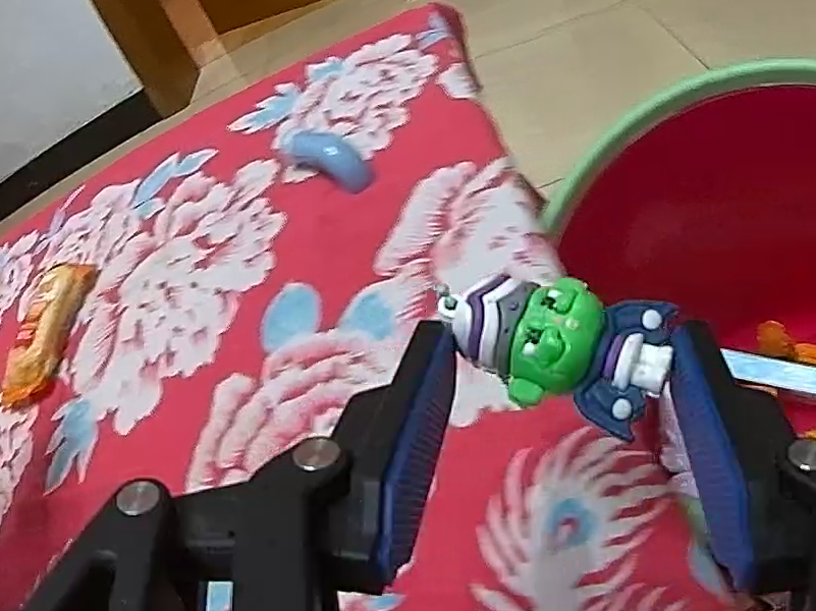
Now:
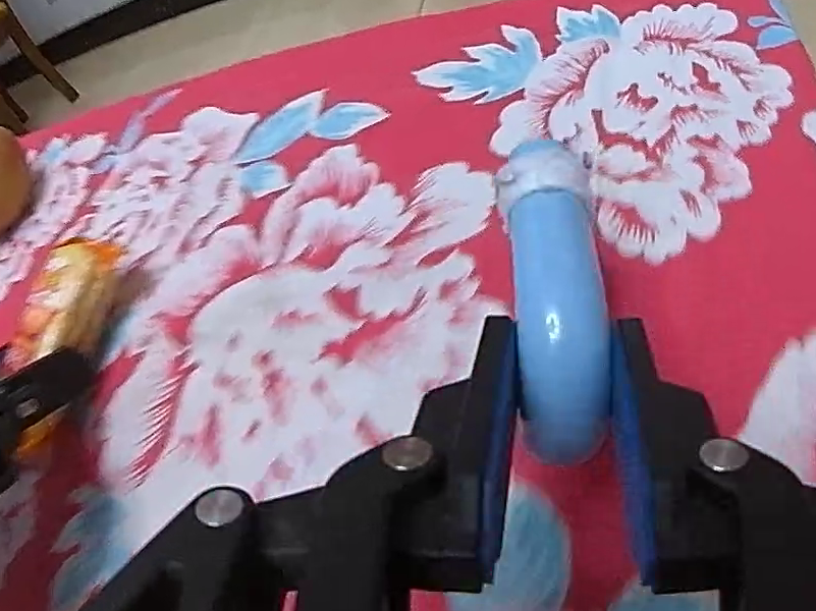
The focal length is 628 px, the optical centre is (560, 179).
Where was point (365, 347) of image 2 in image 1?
[215, 257]
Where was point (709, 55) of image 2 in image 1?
[391, 62]
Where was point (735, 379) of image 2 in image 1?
[394, 202]
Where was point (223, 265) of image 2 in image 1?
[134, 255]
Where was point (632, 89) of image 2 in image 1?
[347, 94]
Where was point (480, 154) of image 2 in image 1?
[267, 152]
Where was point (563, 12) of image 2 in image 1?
[311, 67]
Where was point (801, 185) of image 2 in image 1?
[435, 107]
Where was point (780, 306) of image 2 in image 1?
[419, 165]
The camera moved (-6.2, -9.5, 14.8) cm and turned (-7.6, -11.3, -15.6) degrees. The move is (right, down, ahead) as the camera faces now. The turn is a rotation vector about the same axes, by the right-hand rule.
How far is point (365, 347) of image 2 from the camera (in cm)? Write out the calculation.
Match in image 1: (215, 257)
Lens distortion: too large to triangulate
Depth ≈ 18.2 cm
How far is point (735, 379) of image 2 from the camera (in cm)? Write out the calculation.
Match in image 1: (394, 202)
Lens distortion: too large to triangulate
Depth ≈ 15.5 cm
